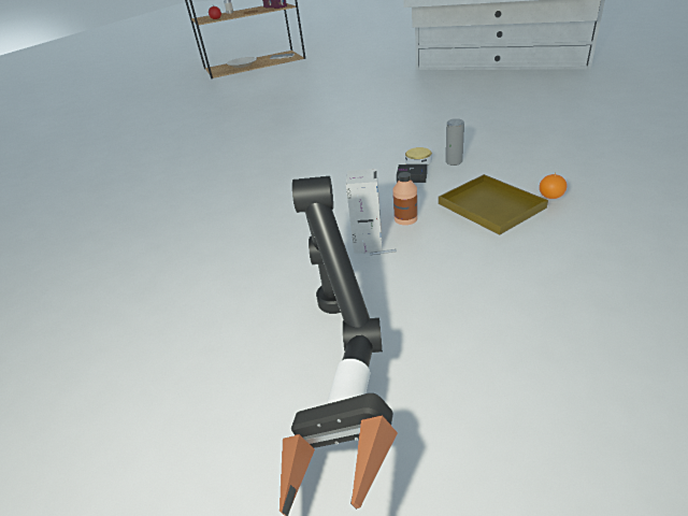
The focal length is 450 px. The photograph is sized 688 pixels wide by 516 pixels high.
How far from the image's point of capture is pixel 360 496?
1.659 feet

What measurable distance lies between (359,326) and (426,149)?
0.893 meters

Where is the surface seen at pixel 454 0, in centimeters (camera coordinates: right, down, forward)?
(45.2, -105.5, 185.6)

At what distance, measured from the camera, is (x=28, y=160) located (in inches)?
73.95

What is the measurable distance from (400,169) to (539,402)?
0.837m

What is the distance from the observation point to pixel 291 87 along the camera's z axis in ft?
7.581

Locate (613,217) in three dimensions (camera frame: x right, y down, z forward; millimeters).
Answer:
(660, -99, 1109)

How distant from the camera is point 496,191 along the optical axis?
126.2 cm

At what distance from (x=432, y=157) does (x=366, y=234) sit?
1.810 ft

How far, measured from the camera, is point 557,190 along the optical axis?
116.7 centimetres

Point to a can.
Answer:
[418, 156]

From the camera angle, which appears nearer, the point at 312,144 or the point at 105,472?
the point at 105,472

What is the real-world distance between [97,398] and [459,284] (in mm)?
746

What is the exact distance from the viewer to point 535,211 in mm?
1149

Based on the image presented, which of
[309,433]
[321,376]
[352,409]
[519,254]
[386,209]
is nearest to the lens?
[352,409]

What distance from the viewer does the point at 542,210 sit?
1166 millimetres

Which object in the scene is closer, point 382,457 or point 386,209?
point 382,457

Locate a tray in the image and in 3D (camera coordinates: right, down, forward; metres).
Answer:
(492, 203), at (0.399, -0.146, 1.215)

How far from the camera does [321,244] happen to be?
2.414 ft
